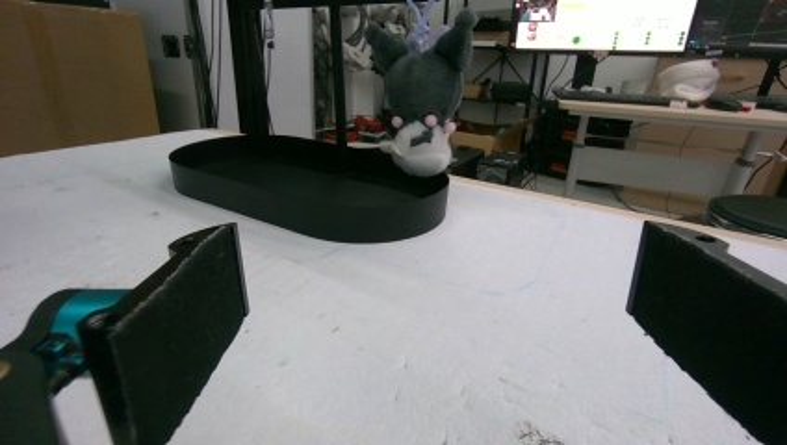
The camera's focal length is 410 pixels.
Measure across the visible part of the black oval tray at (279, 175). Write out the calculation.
True span ≈ 25.5 cm
Edge pixels: (171, 168), (447, 208)
Span in the image = √((447 − 171)² + (208 − 168)²) = 279 px
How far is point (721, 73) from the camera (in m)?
1.513
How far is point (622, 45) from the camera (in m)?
1.449
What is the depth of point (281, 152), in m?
0.496
